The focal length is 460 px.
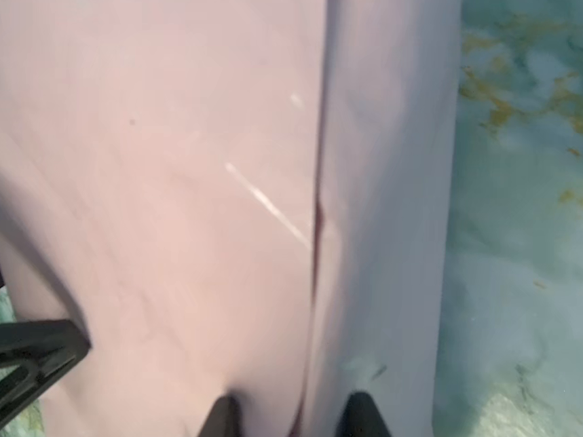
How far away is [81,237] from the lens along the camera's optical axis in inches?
4.62

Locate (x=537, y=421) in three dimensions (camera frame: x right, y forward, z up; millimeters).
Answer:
(80, 158, -61)

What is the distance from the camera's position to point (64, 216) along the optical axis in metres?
0.118

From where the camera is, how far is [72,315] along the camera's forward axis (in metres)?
0.138

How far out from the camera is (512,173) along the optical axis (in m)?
0.145

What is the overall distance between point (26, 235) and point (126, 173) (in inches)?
2.65

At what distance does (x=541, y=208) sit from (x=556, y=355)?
0.044 metres

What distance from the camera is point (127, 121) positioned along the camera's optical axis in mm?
80

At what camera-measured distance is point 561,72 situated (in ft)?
0.429

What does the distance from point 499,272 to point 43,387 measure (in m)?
0.145

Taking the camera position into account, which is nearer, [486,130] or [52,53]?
[52,53]

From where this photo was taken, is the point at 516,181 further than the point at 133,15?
Yes

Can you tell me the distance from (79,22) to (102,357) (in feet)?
0.301

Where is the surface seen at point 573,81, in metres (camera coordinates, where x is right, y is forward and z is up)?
(0.083, 0.130, 0.038)

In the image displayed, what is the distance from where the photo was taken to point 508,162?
0.145 metres

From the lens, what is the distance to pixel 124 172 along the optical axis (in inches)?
3.51

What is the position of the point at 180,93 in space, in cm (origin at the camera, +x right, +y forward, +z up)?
(-1.7, 7.0, 1.9)

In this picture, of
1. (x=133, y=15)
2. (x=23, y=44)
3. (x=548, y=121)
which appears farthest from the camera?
(x=548, y=121)

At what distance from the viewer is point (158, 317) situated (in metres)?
0.108

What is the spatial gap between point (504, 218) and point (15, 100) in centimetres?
14.5

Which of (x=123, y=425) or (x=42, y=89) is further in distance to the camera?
(x=123, y=425)

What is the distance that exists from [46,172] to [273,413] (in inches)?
3.03

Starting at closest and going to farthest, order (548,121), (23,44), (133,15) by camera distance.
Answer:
(133,15) → (23,44) → (548,121)
